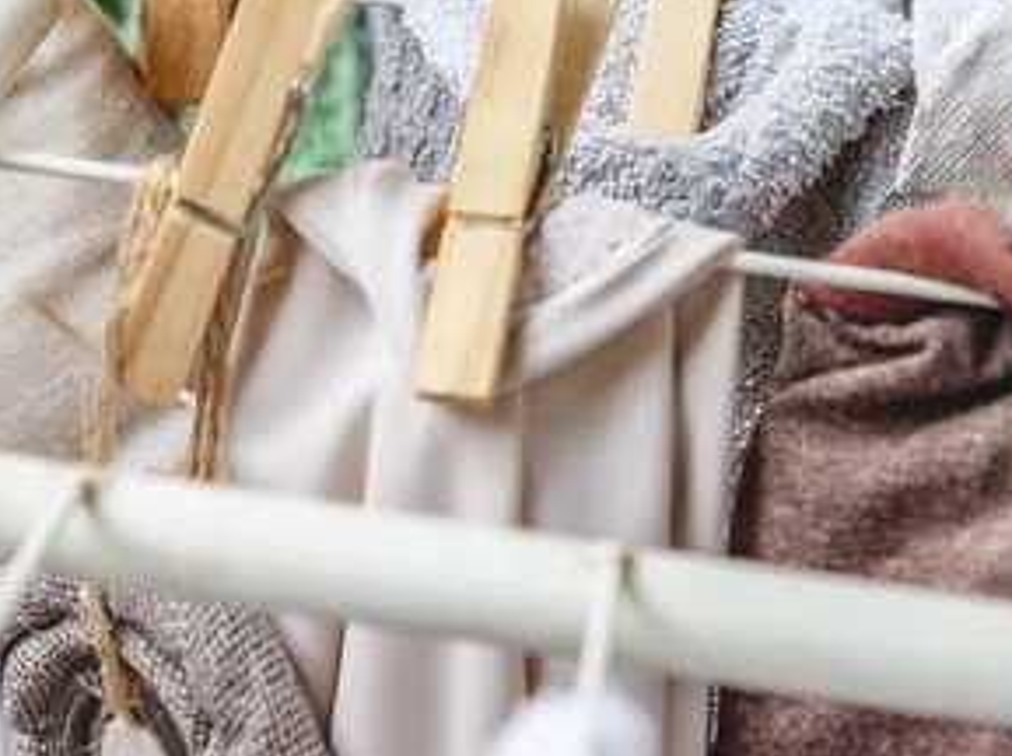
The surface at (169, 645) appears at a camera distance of 0.448 metres.
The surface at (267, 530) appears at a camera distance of 0.389 metres.
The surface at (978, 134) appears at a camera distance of 0.475 metres.
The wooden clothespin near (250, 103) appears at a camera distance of 0.433 metres.
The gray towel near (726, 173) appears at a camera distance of 0.475 metres.
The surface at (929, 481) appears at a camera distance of 0.437 metres.
